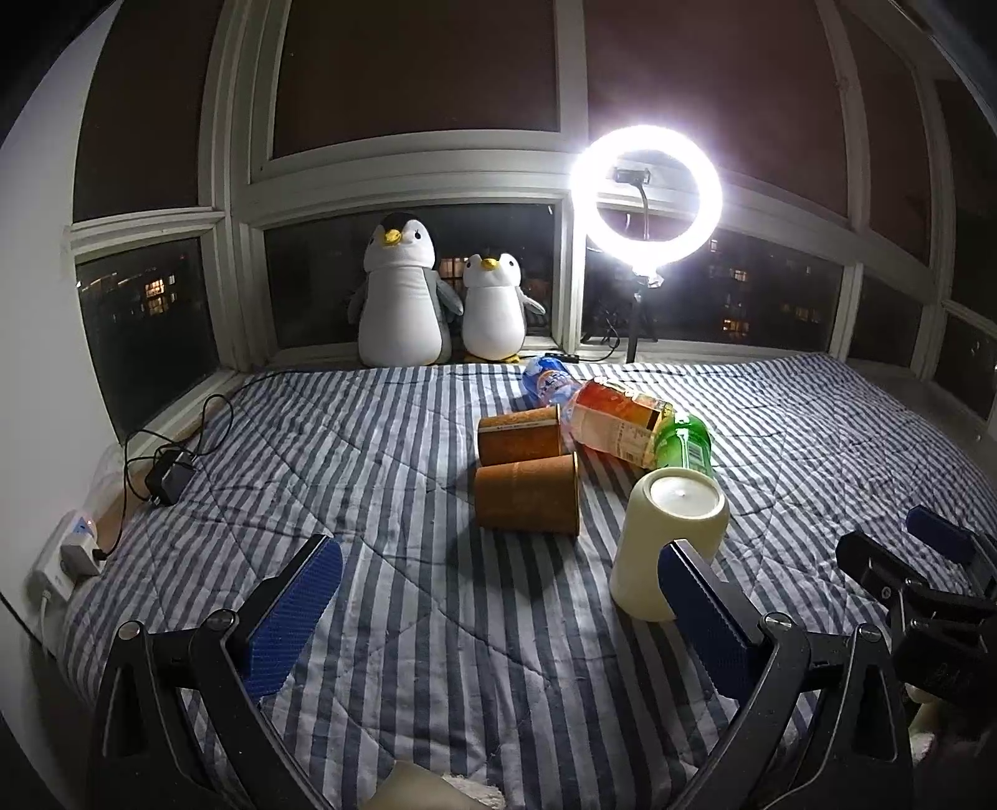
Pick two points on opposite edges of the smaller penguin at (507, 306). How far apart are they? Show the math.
Physical size ≈ 15.4 cm
Opposite edges: (464, 306), (543, 307)
Size in pixels = √((543 - 464)² + (307 - 306)²) = 79 px
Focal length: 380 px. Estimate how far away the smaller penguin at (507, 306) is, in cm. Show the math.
Distance = focal length · physical size / size in pixels = 380 · 15.4 / 79 = 74.1 cm
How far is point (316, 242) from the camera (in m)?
0.712
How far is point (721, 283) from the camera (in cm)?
78.4
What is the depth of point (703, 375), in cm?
67.7
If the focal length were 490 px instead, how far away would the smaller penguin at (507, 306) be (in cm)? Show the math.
Distance = focal length · physical size / size in pixels = 490 · 15.4 / 79 = 95.5 cm
